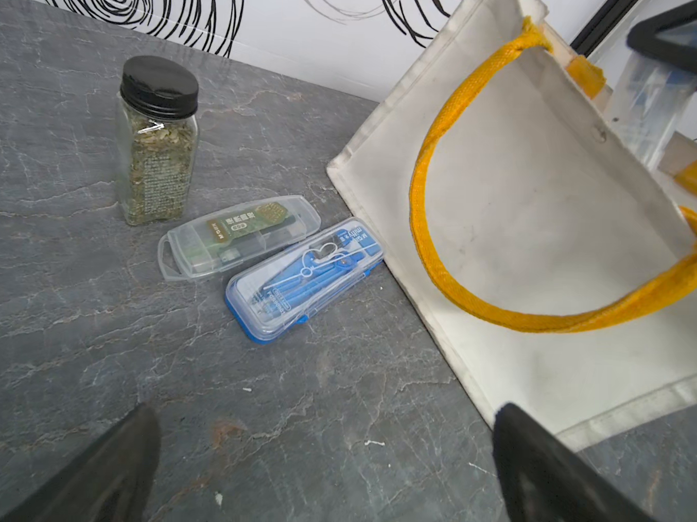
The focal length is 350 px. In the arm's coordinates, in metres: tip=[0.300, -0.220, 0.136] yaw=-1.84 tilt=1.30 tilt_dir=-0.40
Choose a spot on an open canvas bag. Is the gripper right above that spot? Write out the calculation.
Open canvas bag: at (532, 206)
Going straight down, the gripper lands at: (220, 502)
Error right in the image ≈ 0.186 m
Error up in the image ≈ 0.176 m
Image right, in the arm's axes = (cos(yaw), sin(yaw)) = (cos(-1.84), sin(-1.84)) = (-0.266, -0.964)
Image up, in the arm's axes = (-sin(yaw), cos(yaw)) = (0.964, -0.266)
Move = error right × image right + error up × image up = 0.186 × (-0.266, -0.964) + 0.176 × (0.964, -0.266) = (0.120, -0.226) m
New position = tip + move = (0.300, -0.220) + (0.120, -0.226) = (0.420, -0.446) m
Distance to move = √(0.120² + (-0.226)²) = 0.256 m
Lined up (within 0.02 m)? 0.256 ≥ 0.02, so no
